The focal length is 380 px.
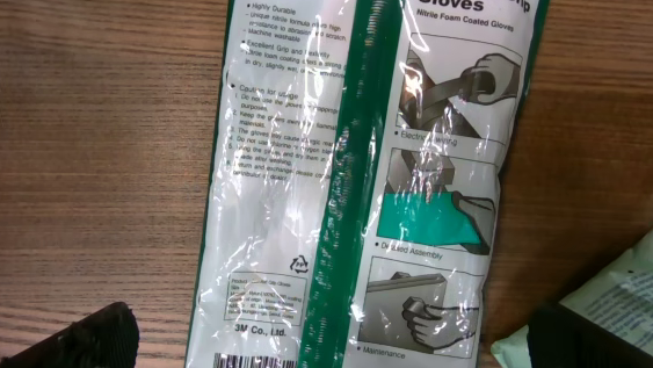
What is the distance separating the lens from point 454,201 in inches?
6.18

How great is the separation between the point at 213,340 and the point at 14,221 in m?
0.110

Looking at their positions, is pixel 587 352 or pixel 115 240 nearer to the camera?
pixel 587 352

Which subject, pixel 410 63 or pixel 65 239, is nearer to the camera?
pixel 410 63

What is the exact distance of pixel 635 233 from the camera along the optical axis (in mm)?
175

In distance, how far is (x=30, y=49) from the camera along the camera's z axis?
0.172 m

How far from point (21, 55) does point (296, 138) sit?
13.2cm

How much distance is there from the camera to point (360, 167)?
160mm

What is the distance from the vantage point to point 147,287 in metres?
0.178

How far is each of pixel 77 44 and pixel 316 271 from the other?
14.8 centimetres

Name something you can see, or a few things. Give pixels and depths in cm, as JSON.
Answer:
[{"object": "package", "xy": [356, 189], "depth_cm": 16.1}]

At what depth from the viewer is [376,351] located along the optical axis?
0.164 meters

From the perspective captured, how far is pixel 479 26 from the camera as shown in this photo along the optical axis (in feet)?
0.504

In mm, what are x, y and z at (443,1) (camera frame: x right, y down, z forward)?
(48, -74, 153)

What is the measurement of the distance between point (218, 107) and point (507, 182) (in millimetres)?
135

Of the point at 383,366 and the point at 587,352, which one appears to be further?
the point at 383,366

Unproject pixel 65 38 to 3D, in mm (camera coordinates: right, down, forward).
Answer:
(-118, -65, 172)

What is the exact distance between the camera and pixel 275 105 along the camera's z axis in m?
0.158
